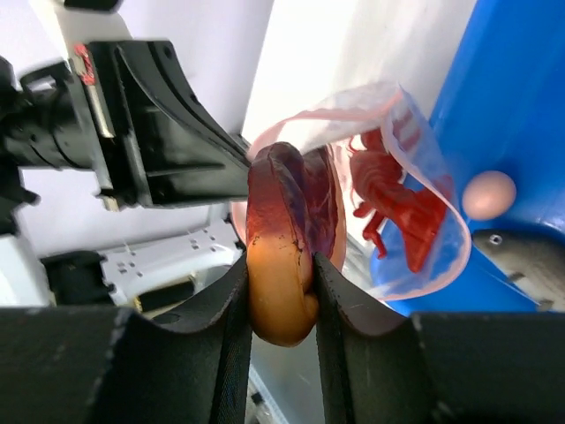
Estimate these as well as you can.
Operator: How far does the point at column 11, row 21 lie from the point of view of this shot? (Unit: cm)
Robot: about 48.1 cm
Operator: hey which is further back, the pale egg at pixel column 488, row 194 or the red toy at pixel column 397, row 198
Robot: the pale egg
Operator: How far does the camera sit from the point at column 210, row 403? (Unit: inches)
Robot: about 2.5 in
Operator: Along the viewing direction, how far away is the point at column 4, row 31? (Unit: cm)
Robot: about 48.2 cm
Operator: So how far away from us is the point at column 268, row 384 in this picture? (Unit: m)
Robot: about 0.812 m
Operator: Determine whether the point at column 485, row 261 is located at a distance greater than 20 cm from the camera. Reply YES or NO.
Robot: YES
